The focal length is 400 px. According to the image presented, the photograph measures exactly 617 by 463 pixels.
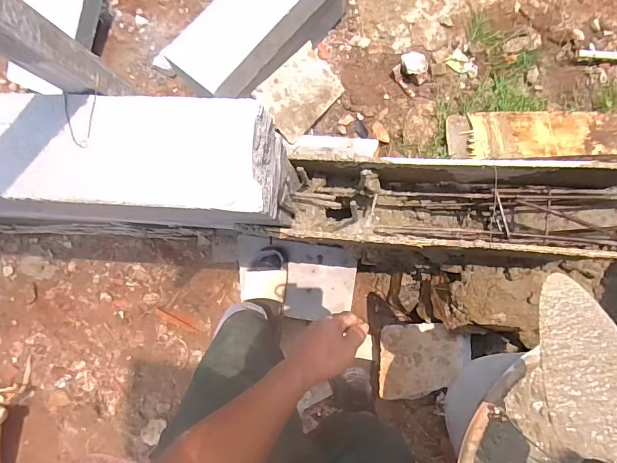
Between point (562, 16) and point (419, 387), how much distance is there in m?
1.436

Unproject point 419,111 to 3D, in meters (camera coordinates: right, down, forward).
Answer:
(0.381, -0.413, 1.364)

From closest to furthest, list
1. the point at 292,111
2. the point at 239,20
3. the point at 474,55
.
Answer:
the point at 239,20, the point at 292,111, the point at 474,55

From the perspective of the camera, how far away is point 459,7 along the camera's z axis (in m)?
1.454

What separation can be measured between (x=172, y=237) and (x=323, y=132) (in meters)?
0.615

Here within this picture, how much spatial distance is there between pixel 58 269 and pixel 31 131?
982 millimetres

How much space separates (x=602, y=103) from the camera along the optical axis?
1397 mm

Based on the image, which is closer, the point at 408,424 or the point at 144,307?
the point at 408,424

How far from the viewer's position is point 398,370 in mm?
952

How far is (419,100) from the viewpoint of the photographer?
1.382 meters

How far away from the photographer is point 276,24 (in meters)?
1.151

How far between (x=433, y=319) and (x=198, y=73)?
0.880m

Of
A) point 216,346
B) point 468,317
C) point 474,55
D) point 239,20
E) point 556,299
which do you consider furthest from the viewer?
point 474,55

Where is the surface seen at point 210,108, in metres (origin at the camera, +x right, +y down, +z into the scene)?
(-0.088, -0.111, 0.361)

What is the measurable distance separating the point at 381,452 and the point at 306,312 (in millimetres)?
465

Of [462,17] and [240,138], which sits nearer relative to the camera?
[240,138]

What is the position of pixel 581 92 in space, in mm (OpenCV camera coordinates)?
(986, -502, 1421)

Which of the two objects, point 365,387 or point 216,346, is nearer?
point 216,346

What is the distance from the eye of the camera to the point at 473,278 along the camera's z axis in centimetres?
77.1

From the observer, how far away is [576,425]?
339 mm

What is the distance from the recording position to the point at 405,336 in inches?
38.16

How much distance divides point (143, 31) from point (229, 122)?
1397 millimetres

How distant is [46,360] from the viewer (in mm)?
1185
